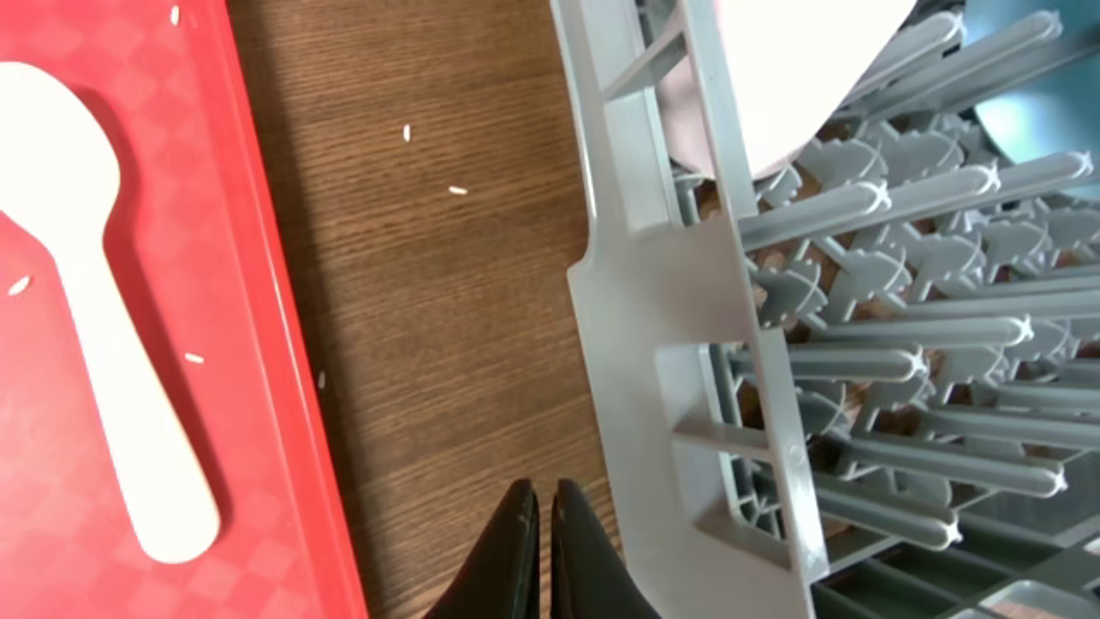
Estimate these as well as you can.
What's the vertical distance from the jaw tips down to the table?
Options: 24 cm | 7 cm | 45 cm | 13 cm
13 cm

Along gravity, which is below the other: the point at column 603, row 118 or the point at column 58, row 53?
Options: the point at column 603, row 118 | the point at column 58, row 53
the point at column 58, row 53

